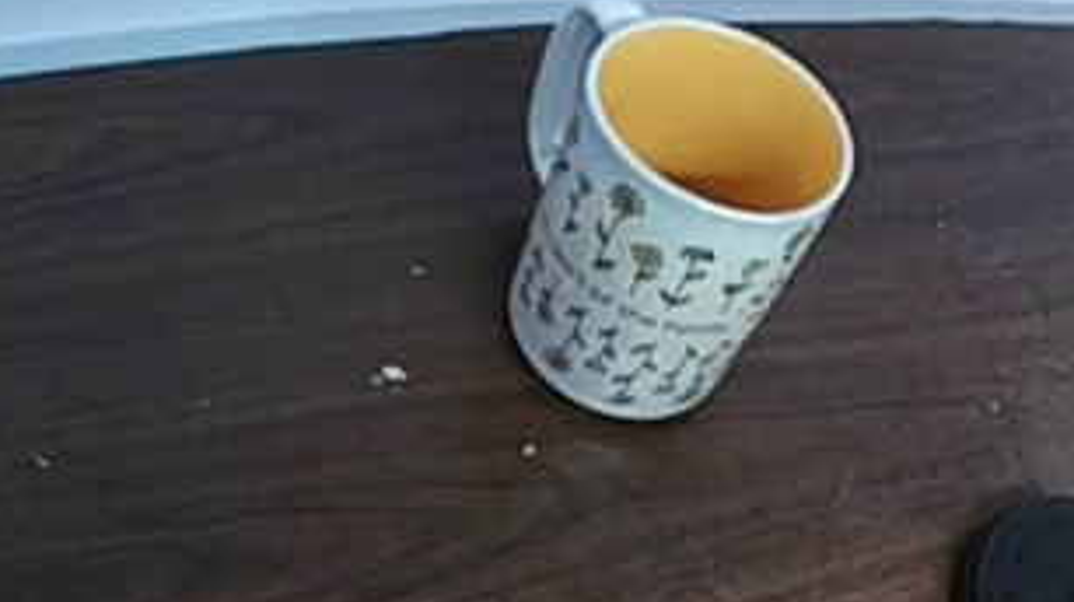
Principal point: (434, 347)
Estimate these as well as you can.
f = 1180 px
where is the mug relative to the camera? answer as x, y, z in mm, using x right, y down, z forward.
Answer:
88, -70, 399
